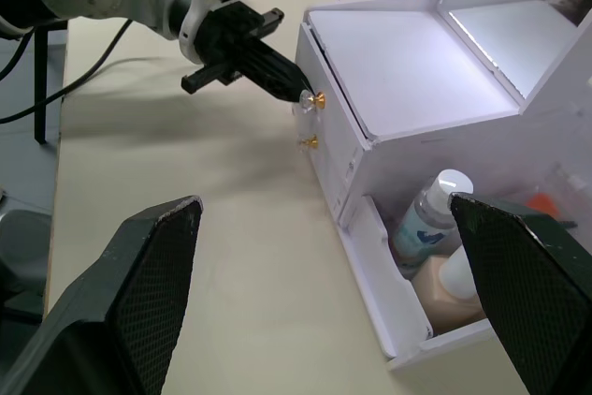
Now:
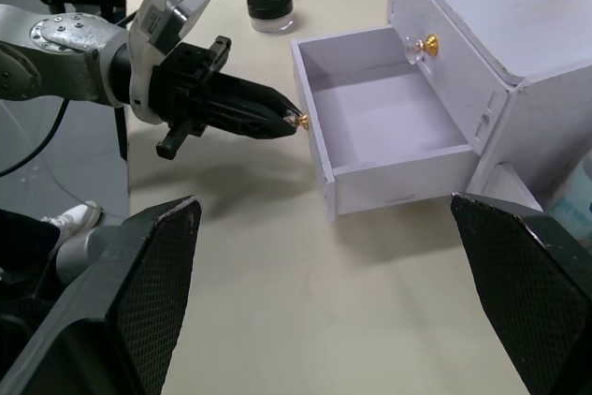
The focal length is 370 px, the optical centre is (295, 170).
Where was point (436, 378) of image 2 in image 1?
[298, 359]
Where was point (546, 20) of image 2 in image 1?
[402, 95]
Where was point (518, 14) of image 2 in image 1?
[385, 86]
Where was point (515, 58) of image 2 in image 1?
[374, 121]
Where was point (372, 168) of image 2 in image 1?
moved
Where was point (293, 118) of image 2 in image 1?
moved
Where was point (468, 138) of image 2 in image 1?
[343, 173]
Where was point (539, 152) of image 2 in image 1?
[392, 189]
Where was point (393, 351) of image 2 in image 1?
[268, 337]
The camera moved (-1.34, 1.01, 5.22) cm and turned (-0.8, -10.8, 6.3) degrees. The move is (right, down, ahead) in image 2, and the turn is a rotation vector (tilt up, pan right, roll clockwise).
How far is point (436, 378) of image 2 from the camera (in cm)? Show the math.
Same point in image 1: (298, 359)
Lens distortion: small
Corrected for the turn = (298, 359) rotated by (0.8, 10.8, -6.3) degrees = (389, 352)
Parallax in x = 389 - 436 = -47 px
Pixels from centre = 389 - 295 = 94 px
Depth = (focal length * move right - pixels from centre * move ahead) / parallax = (370 * (-1.34) - 94 * 5.22) / (-47) = (-495.8 - 490.68) / (-47) = -986.48 / (-47) = 21.0 cm
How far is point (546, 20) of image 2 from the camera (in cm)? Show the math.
Same point in image 1: (402, 95)
Lens distortion: small
Corrected for the turn = (402, 95) rotated by (0.8, 10.8, -6.3) degrees = (473, 68)
Parallax in x = 473 - 546 = -73 px
Pixels from centre = 473 - 295 = 178 px
Depth = (focal length * move right - pixels from centre * move ahead) / parallax = (370 * (-1.34) - 178 * 5.22) / (-73) = (-495.8 - 929.16) / (-73) = -1424.96 / (-73) = 19.5 cm
